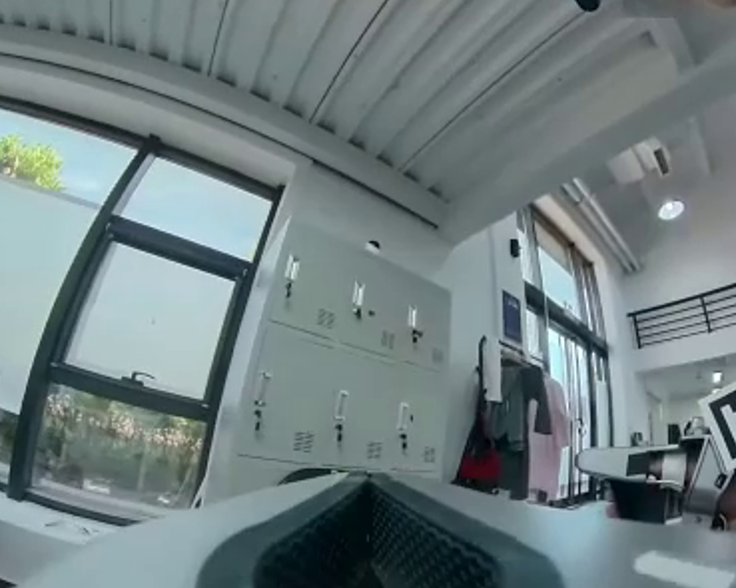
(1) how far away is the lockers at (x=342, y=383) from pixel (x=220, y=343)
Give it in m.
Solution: 0.87 m.
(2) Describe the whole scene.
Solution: This is a bright indoor space with tall dark-framed windows, a ridged pale ceiling and a block of pale lockers against the wall. Clothes hang near more windows on the right, with a railing higher up beyond them. A dark, textured gripper-like part juts in from the bottom edge.
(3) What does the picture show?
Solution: It shows a wide-angle view of a bright room with pale lockers, big windows and hanging clothes.
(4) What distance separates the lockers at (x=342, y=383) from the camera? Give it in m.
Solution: 1.05 m.
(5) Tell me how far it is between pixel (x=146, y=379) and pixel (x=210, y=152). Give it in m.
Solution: 1.47 m.
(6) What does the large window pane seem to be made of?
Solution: It seems to be made of glass.
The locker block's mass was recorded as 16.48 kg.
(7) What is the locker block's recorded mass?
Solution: 16.48 kg
